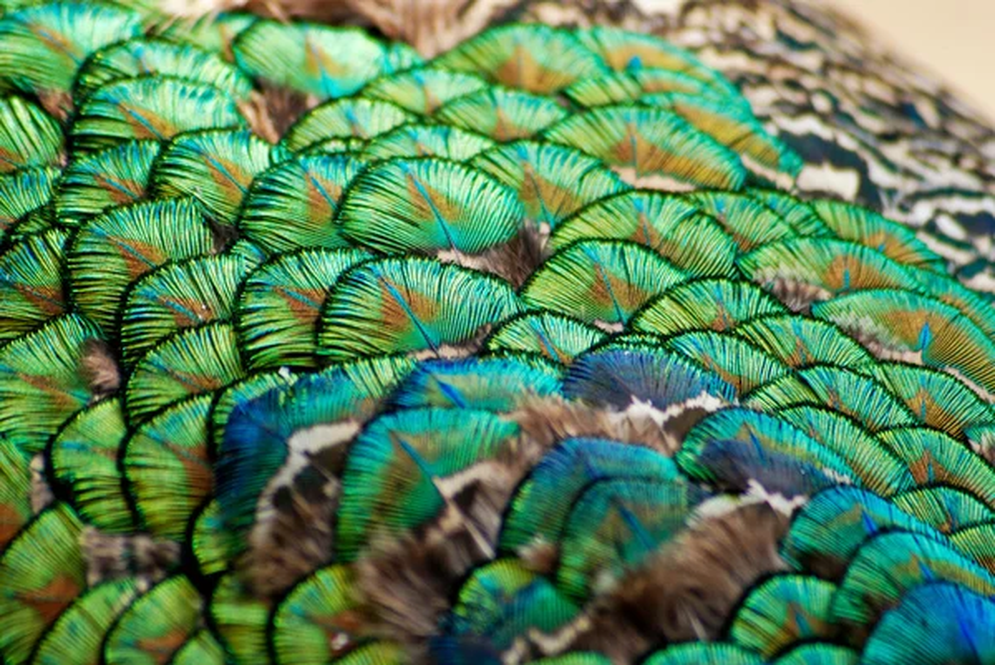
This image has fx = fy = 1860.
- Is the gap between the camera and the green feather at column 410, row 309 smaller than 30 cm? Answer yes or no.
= yes
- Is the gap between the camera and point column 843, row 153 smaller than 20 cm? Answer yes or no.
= no
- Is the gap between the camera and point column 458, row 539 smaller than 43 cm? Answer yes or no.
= yes
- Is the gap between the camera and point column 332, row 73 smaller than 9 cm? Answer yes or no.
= no
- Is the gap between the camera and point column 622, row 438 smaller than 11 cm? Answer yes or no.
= no
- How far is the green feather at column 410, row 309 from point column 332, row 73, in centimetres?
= 4.8
